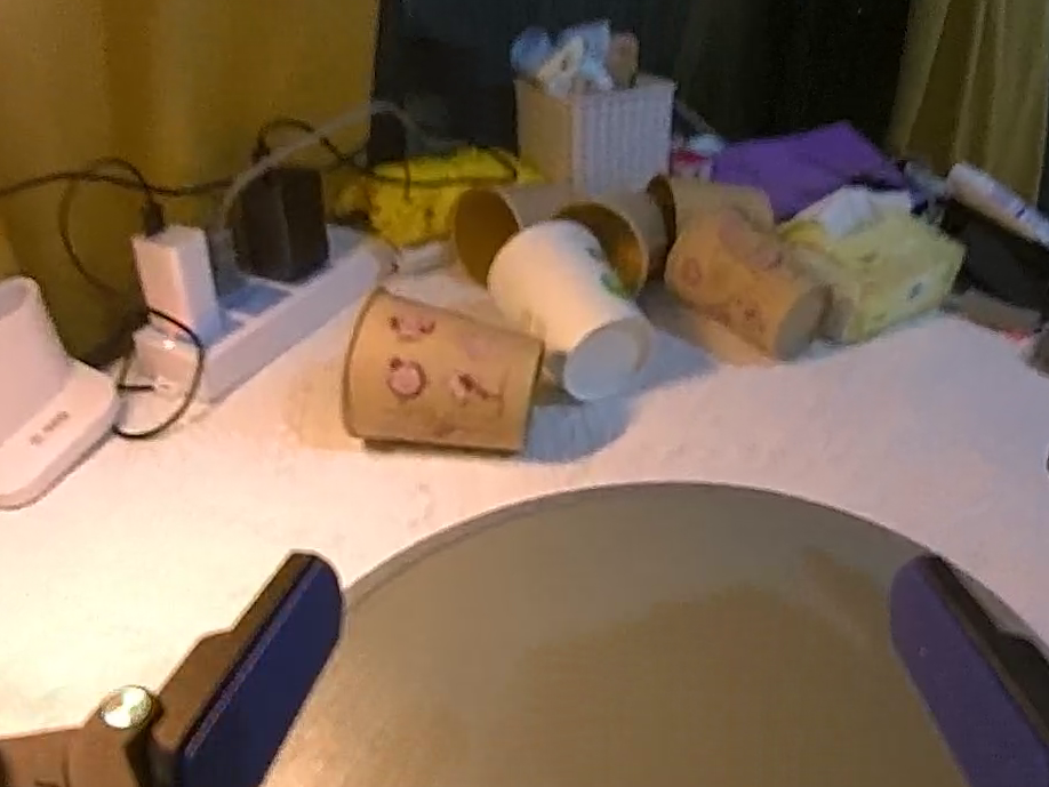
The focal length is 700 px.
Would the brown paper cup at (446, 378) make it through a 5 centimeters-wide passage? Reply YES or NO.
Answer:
NO.
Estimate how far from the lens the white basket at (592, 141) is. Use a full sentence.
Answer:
The estimated depth of the white basket at (592, 141) from the camera is 49.6 centimeters.
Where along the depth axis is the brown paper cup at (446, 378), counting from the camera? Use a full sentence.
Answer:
The distance from the camera to the brown paper cup at (446, 378) is 29.6 centimeters.
